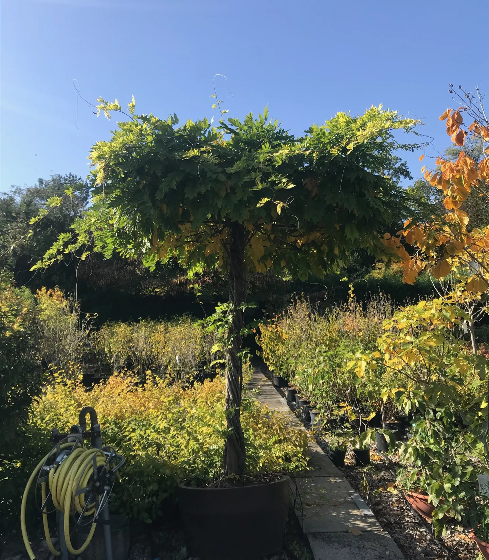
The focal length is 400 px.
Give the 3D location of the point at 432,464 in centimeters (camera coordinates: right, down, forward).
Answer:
(114, 112, 244)

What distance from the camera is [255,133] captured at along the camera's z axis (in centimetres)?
225

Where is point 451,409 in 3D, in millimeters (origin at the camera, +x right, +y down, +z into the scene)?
(1373, 857, 2674)

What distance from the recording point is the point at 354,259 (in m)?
11.9

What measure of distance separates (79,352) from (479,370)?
6.27 meters

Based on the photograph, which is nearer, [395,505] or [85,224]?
[85,224]

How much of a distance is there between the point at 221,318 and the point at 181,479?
1.03 metres

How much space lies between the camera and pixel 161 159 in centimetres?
205

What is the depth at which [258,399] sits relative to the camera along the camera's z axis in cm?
580

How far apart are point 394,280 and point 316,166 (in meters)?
9.56

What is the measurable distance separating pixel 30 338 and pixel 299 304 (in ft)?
18.6

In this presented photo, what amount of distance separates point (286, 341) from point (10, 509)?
4.77 meters

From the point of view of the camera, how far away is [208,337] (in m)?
7.66

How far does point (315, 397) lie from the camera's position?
473 cm

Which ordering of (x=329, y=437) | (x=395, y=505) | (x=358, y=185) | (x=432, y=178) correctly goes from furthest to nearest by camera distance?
(x=329, y=437) → (x=395, y=505) → (x=432, y=178) → (x=358, y=185)

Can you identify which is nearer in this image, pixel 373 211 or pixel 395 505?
pixel 373 211

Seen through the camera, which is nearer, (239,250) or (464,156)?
(464,156)

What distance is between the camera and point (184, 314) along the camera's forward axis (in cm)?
1022

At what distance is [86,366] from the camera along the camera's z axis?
7.16 m

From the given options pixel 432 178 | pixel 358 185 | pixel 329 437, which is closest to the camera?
pixel 358 185

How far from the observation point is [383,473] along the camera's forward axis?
359 cm

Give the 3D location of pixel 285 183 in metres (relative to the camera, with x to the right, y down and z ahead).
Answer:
(0.21, -0.49, 2.05)

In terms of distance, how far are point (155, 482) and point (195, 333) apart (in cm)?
512
